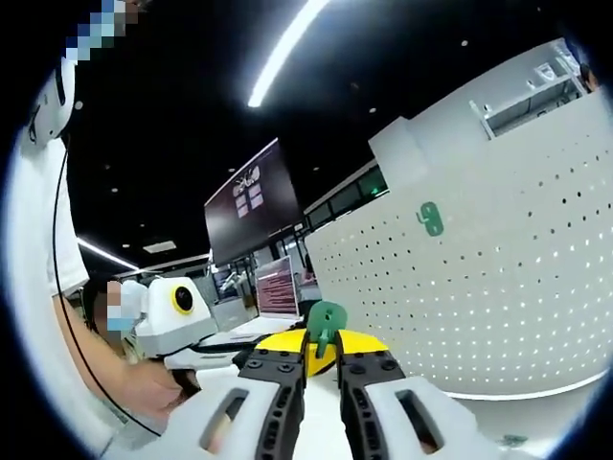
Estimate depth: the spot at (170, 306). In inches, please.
5.0
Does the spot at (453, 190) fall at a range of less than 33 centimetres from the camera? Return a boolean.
True
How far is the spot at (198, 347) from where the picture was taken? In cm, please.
13.6
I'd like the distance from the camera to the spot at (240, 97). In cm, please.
160.9
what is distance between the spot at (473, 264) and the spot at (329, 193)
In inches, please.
174.3
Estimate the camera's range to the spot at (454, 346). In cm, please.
21.7
